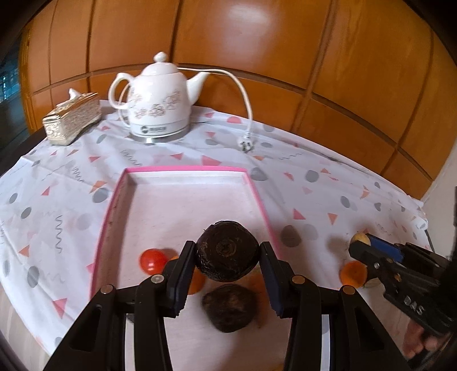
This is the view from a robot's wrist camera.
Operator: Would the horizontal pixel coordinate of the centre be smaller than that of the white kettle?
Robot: no
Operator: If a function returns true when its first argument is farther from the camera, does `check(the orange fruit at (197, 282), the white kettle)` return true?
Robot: no
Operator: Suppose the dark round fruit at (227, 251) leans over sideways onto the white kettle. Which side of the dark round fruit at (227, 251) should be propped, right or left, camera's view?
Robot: left
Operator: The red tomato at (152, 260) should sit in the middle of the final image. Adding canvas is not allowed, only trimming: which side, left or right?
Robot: right
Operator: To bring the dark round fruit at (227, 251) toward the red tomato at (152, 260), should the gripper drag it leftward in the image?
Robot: yes
